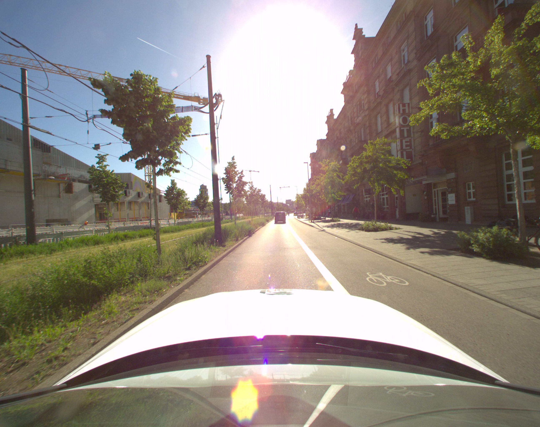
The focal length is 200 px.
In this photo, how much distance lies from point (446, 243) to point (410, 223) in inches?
315

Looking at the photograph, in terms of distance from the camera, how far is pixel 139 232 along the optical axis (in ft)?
58.5

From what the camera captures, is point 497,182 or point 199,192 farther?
point 199,192

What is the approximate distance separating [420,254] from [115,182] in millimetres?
19587

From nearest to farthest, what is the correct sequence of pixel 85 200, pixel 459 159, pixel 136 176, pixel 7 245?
pixel 7 245 < pixel 459 159 < pixel 85 200 < pixel 136 176

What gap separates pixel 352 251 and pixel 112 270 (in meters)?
7.15

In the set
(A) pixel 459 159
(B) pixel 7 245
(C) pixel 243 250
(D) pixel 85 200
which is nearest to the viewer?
(C) pixel 243 250

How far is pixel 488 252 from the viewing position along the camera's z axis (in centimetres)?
546

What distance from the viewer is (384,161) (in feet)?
41.8

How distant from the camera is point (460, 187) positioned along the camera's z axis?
1272 centimetres

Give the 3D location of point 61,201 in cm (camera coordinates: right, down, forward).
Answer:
(-2866, -147, 2731)

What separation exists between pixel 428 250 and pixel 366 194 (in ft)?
60.3

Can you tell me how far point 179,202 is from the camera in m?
25.4

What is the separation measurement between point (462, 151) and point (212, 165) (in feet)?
48.6

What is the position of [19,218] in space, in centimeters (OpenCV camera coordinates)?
(-2908, 66, 2311)

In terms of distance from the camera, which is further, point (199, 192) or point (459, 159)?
point (199, 192)

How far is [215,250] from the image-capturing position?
327 inches

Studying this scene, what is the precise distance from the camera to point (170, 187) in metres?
25.5

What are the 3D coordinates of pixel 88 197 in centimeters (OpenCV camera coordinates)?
(-2847, -217, 3098)

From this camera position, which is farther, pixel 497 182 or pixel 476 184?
pixel 476 184

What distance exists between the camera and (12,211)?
22.6 meters

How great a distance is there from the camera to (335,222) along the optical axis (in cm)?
2281

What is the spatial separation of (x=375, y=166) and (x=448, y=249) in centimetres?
716
